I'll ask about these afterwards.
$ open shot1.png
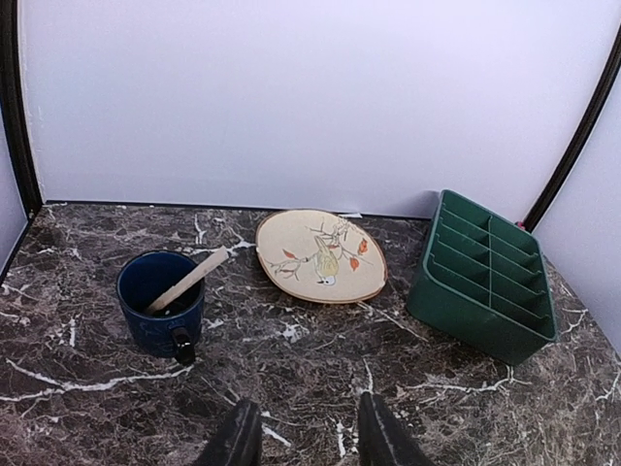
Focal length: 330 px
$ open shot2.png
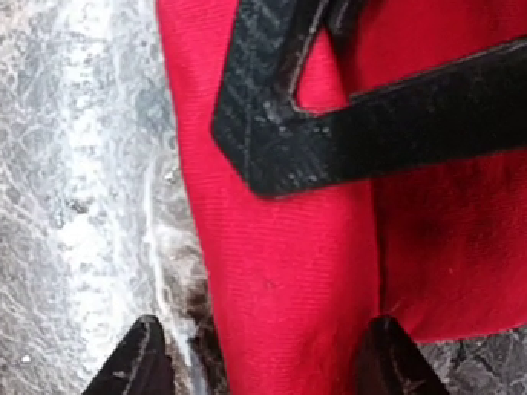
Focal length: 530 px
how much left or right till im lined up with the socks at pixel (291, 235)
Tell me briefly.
Just about 0.4 centimeters right.
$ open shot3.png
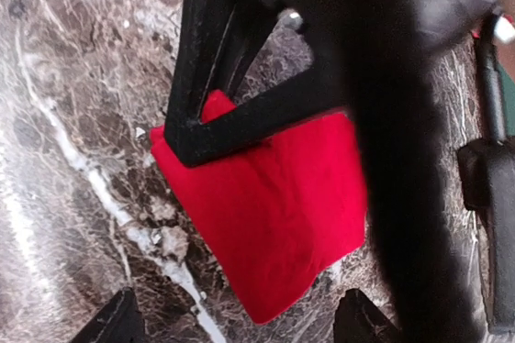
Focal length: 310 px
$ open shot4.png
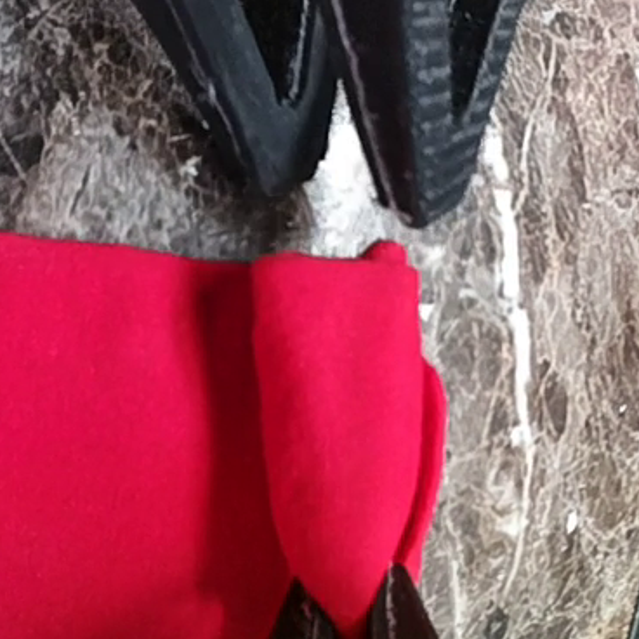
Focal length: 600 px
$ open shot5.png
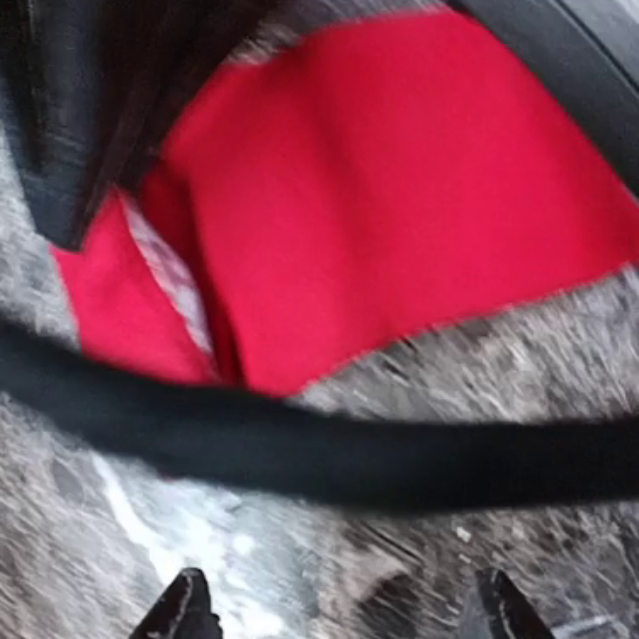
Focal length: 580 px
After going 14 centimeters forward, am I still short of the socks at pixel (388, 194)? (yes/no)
No.
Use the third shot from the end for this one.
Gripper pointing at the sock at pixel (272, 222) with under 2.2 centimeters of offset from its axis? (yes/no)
Yes.
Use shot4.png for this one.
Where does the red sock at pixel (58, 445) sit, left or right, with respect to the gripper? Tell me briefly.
Easy: left.
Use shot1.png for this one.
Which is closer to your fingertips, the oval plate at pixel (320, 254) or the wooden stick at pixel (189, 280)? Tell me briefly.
closer: the wooden stick
